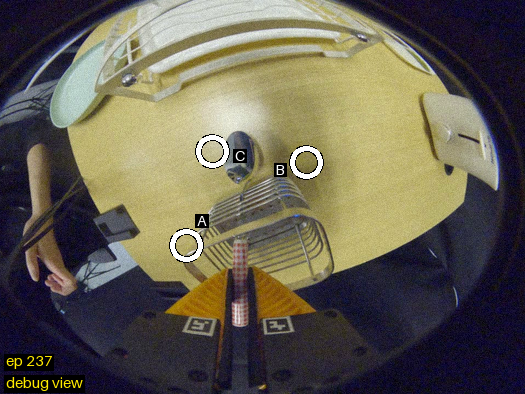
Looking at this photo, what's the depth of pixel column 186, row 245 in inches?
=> 9.2
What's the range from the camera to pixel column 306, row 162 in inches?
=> 7.7
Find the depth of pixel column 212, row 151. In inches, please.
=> 7.2
